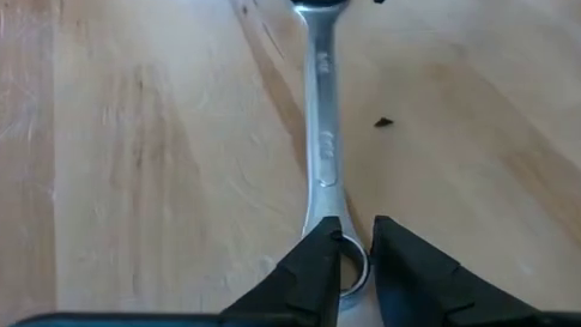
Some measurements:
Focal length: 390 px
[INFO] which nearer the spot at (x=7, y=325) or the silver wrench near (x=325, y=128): The spot at (x=7, y=325)
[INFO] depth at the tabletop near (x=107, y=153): 0.13m
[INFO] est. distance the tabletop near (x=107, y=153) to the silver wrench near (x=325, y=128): 0.07m
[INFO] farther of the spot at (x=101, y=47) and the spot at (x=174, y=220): The spot at (x=101, y=47)
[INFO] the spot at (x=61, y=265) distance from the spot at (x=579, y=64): 0.22m
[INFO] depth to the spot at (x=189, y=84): 0.15m
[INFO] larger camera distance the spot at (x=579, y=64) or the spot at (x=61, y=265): The spot at (x=579, y=64)
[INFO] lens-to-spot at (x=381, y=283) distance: 0.09m
